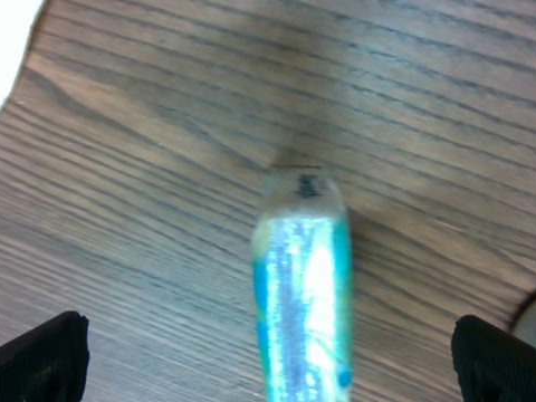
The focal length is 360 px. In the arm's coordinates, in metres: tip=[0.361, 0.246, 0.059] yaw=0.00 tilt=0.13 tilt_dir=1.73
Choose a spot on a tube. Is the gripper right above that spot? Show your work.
Tube: at (303, 257)
Spot straight below the gripper: (279, 306)
Error right in the picture ~ 0.007 m
Error up in the picture ~ 0.015 m
Picture right, in the arm's axes = (cos(yaw), sin(yaw)) = (cos(0.00), sin(0.00)) = (1.000, 0.000)
Picture up, in the arm's axes = (-sin(yaw), cos(yaw)) = (0.000, 1.000)
Move = error right * picture right + error up * picture up = 0.007 * (1.000, 0.000) + 0.015 * (0.000, 1.000) = (0.007, 0.015) m
Target = tip + move = (0.361, 0.246) + (0.007, 0.015) = (0.368, 0.261) m
Length of the move = sqrt(0.007**2 + 0.015**2) = 0.017 m
Lined up (within 0.02 m)? 0.017 < 0.02, so yes
